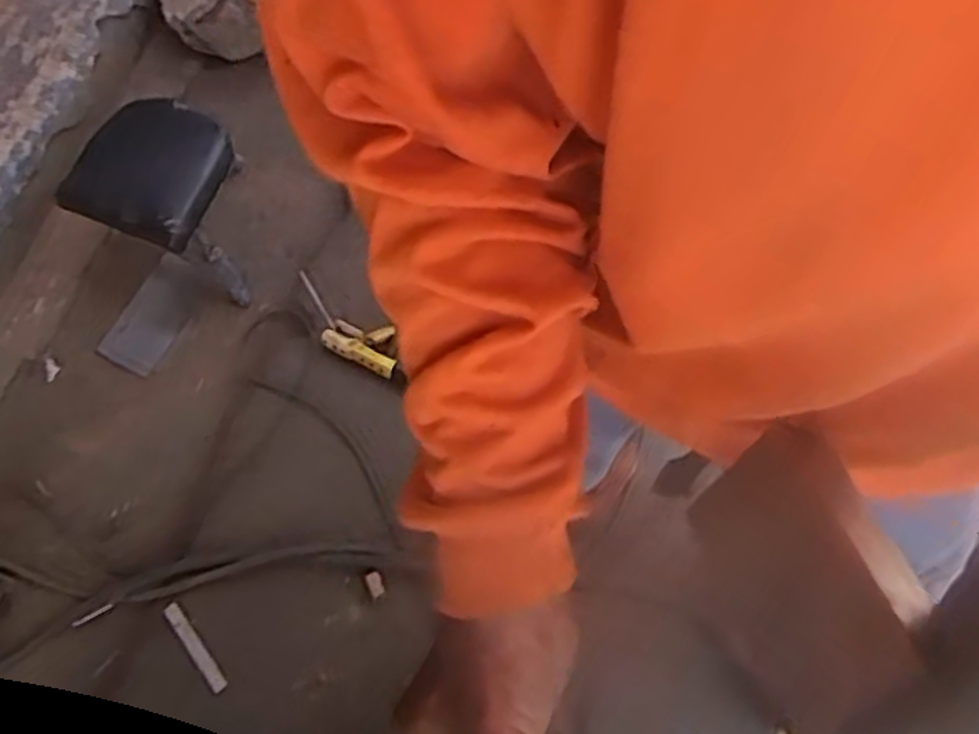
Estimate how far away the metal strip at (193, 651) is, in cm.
114.6
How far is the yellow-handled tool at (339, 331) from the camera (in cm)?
124.0
